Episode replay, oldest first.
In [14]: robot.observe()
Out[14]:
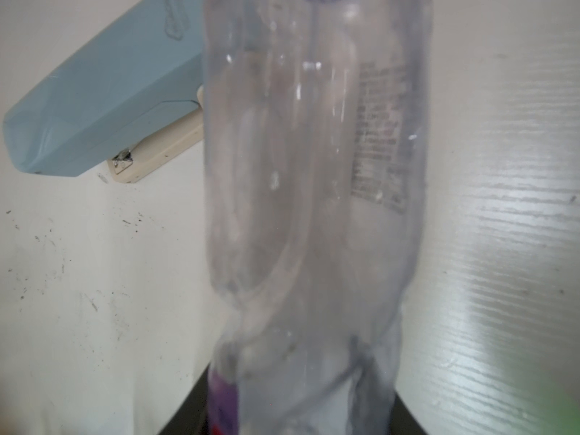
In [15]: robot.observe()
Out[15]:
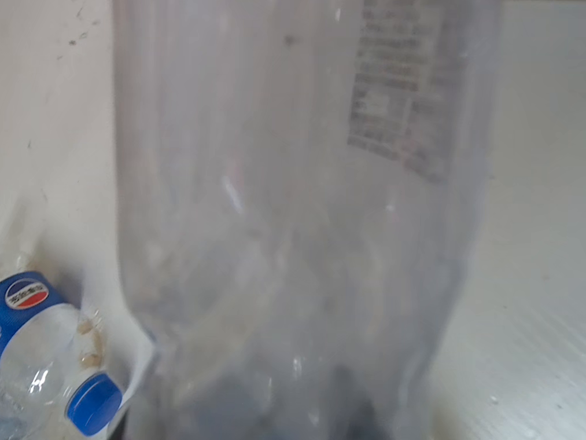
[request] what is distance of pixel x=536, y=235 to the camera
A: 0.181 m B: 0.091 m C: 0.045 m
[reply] A
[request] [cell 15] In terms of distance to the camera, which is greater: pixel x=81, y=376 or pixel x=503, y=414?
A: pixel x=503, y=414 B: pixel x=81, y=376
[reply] B
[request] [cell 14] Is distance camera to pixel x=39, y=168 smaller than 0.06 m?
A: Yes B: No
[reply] B
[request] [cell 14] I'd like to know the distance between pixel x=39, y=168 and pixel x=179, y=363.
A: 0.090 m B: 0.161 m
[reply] B
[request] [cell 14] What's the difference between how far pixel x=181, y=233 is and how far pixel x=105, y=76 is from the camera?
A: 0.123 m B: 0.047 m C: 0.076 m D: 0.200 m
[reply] C
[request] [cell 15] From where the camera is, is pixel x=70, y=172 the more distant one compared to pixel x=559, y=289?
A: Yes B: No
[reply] A
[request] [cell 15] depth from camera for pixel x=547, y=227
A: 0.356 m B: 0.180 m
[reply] B
